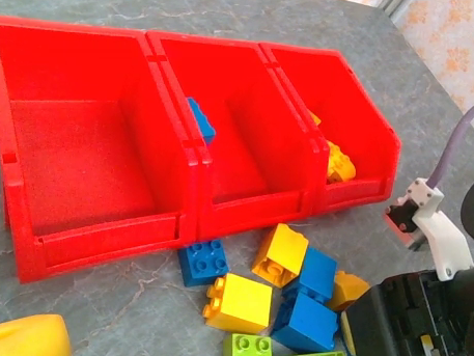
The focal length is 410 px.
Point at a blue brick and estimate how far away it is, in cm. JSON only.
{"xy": [203, 262], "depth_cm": 31.6}
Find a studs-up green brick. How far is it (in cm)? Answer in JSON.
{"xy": [247, 353], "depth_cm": 29.3}
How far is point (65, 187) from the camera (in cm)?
31.9
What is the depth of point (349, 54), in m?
0.674
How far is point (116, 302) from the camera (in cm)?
29.0
